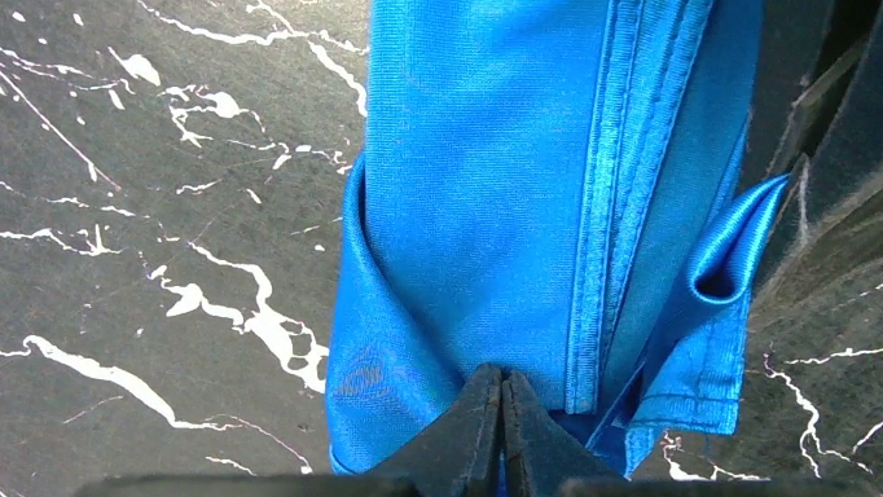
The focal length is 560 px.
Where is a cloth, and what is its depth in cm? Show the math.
Location: (554, 242)
Opposite edges: (343, 233), (767, 233)
Apparent span = 767 - 343 = 424 px
Actual span: about 9.8 cm
Depth = focal length * actual span / apparent span = 560 * 9.8 / 424 = 12.9 cm
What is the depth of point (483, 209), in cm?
14.0
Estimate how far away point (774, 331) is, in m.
0.16
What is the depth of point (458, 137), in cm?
13.5
